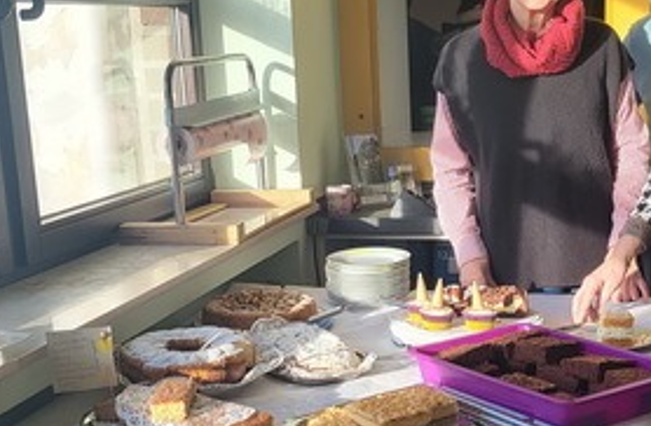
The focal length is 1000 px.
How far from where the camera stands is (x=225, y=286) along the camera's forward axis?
2.46 metres

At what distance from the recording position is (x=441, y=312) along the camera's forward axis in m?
1.84

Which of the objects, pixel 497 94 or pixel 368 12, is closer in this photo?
pixel 497 94

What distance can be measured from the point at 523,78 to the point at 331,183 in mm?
1244

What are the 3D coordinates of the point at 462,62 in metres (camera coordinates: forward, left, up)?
(2.17, -0.30, 0.33)

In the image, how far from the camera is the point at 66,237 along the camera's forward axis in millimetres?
2170

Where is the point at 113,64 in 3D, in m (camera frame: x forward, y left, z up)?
(2.54, 0.52, 0.36)

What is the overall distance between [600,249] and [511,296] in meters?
0.30

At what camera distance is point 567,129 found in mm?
2067

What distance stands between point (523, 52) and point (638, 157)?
33 cm

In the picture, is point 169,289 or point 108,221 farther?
point 108,221

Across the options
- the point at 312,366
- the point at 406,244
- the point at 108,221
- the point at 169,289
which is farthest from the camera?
the point at 406,244

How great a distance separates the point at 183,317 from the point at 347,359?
0.60 metres

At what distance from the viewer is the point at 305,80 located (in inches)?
119

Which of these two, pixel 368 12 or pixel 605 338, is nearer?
pixel 605 338

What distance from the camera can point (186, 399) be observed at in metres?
1.44

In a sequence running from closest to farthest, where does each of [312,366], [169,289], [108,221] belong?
[312,366]
[169,289]
[108,221]

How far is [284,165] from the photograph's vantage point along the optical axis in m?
3.00

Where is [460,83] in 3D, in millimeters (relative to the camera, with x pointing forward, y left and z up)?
(2168, -292, 281)

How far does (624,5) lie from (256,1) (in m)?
1.14

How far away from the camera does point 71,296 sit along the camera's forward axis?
1.87 metres

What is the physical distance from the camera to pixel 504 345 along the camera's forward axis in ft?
5.20

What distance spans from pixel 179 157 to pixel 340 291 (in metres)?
0.46
